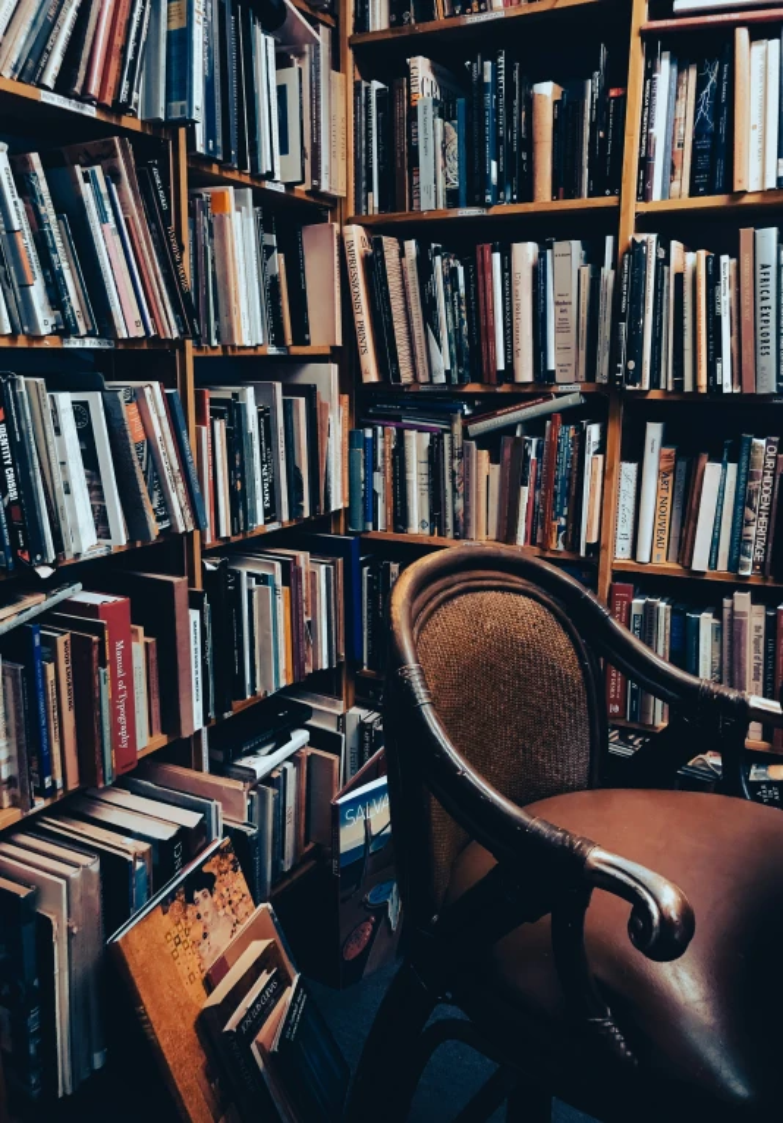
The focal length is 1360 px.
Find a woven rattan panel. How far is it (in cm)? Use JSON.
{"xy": [503, 702], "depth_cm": 185.0}
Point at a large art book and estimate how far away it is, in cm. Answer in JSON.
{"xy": [364, 873], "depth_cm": 239.6}
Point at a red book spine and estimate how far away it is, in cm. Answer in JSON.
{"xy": [118, 676], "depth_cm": 205.8}
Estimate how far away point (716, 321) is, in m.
2.279
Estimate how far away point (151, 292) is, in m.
2.062
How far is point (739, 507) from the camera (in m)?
2.324
